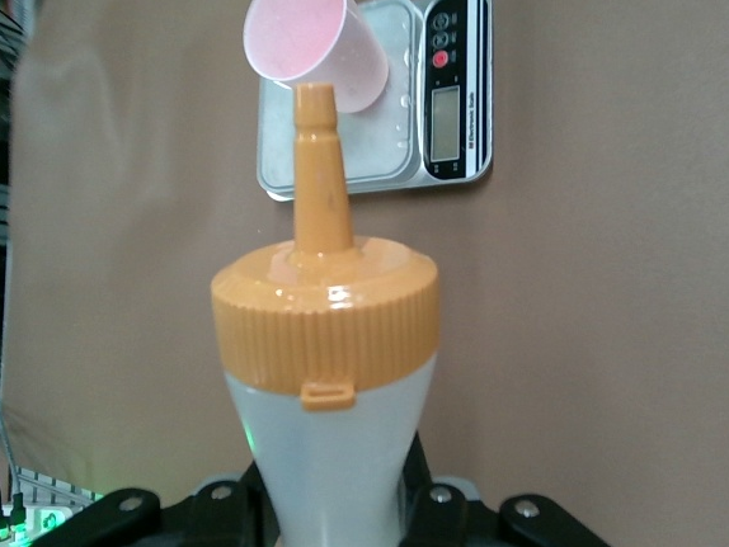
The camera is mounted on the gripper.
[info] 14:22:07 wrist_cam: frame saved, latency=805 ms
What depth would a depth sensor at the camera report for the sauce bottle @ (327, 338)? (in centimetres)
approx. 9.2 cm
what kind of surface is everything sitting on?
it's a plain brown surface, a bit wrinkled on the left side.
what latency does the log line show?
805 ms
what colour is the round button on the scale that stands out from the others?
it's red.
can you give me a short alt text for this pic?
gripper holding a squeeze bottle near a cup and scale
